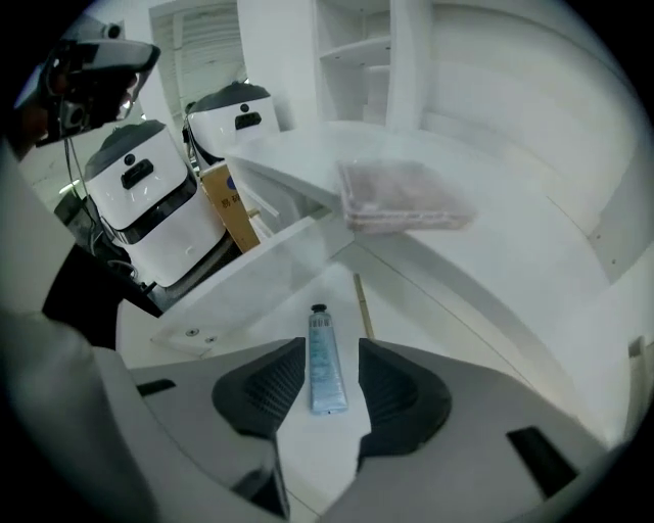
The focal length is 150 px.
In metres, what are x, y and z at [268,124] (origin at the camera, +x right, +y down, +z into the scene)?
(-0.378, -0.874, 0.748)

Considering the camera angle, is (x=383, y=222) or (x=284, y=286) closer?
(x=383, y=222)

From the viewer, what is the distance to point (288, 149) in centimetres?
21.0

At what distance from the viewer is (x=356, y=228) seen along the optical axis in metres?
0.08

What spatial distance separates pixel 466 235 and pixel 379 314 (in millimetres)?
137

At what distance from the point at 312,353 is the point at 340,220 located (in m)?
0.17

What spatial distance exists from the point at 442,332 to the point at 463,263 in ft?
0.50

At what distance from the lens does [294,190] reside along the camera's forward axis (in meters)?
0.17

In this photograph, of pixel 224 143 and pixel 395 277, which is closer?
pixel 395 277

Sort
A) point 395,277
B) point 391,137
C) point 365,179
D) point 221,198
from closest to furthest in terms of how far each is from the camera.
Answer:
point 365,179 → point 395,277 → point 391,137 → point 221,198

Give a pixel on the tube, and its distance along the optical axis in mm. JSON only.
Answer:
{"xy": [324, 358], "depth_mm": 149}

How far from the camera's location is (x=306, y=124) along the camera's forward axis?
30.91 inches

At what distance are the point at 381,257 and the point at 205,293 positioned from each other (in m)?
0.23

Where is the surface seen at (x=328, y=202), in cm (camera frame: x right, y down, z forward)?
(0.0, -4.7, 11.7)

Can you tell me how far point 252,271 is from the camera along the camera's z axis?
148 mm

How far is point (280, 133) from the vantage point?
392mm

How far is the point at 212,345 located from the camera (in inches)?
6.26

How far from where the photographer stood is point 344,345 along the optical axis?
6.50 inches
